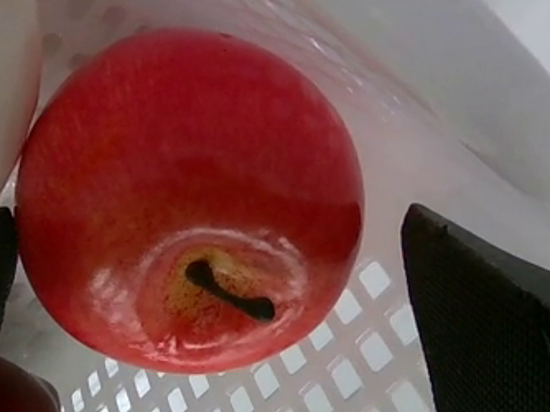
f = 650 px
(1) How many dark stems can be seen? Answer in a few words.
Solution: One stem.
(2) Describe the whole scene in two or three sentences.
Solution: A shiny red apple, possibly artificial, sits in a white plastic basket with a pattern of holes in it. Dark, textured gripper fingers are at the left and right edges. Part of a pale object shows at the upper left, and part of a dark reddish object shows at the lower left.
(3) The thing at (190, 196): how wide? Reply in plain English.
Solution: The thing at (190, 196) has a width of 3.0 inches.
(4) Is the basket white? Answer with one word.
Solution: Yes
